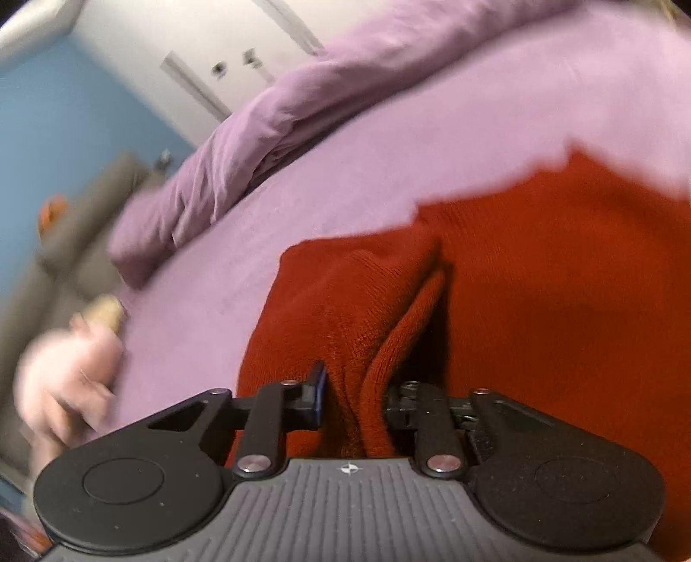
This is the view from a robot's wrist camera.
- Distance from camera to the surface at 128,209 minus distance to the surface at 434,261: what is it? Roughly is fine.
- Approximately 84 cm.
- Tell me how far into the scene the surface at 150,127 sits, measured from the camera. Roughly is fine.
- Approximately 177 cm.
- I'm trying to tell which is farther from the camera, the surface at 449,202 or the surface at 295,190.
- The surface at 295,190.
- How far into the scene is the surface at 176,135, counting from the camera? Roughly is fine.
- Approximately 196 cm.
- distance camera the surface at 242,329
Roughly is fine.
- Approximately 35 cm.
